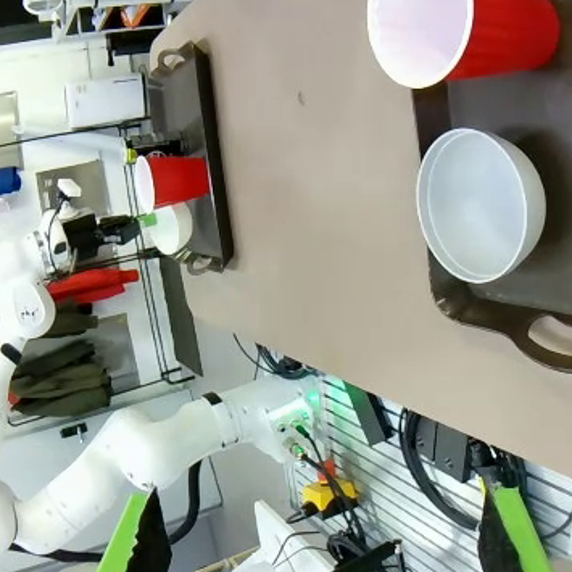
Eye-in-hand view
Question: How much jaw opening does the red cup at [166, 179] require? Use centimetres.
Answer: 7.8 cm

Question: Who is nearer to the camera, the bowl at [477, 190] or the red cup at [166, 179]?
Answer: Pretty sure it's the bowl.

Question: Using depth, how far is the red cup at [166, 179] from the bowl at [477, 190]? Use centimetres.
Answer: Somewhere around 59.6 cm.

